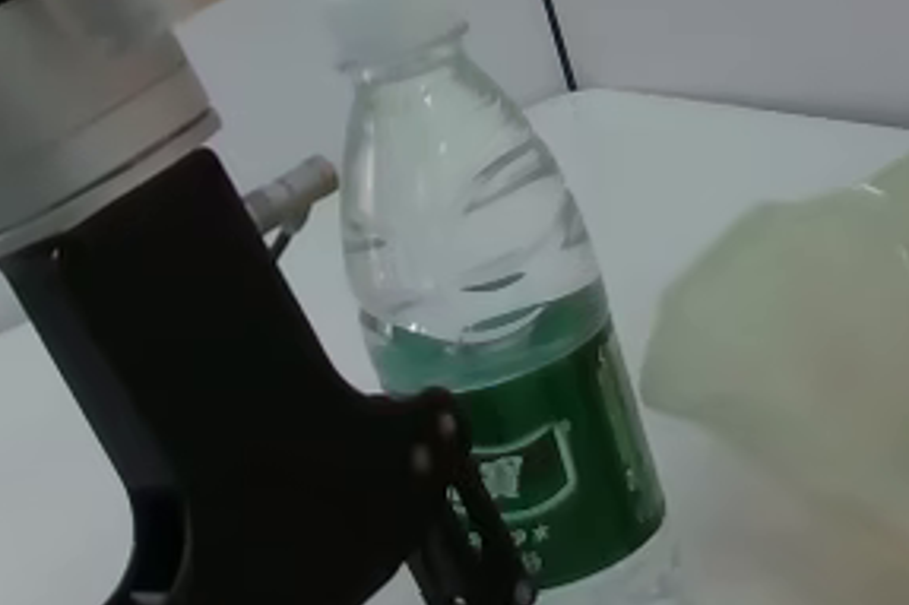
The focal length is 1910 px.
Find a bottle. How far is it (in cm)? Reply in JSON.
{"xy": [489, 353], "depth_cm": 44.4}
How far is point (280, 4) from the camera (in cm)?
96.0
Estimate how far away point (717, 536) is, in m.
0.516
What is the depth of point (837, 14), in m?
0.822
